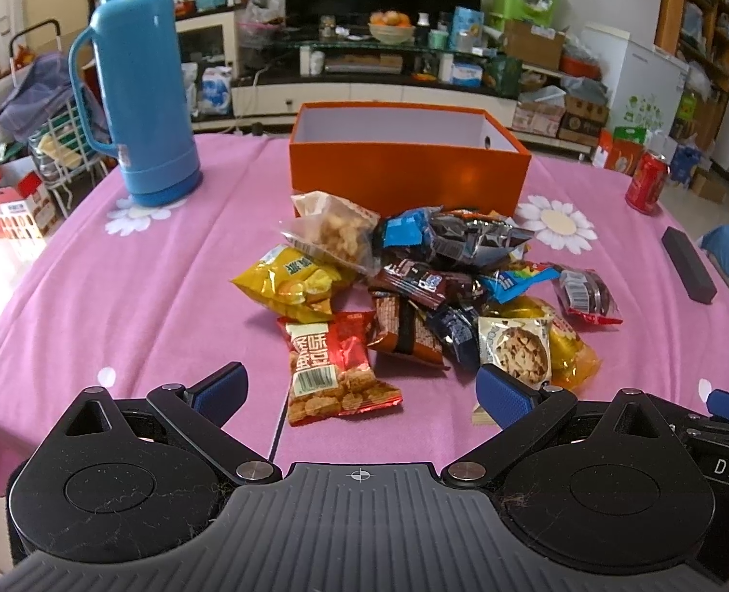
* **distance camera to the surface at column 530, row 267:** 30 cm
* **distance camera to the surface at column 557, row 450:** 6 cm
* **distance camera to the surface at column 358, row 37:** 138 cm
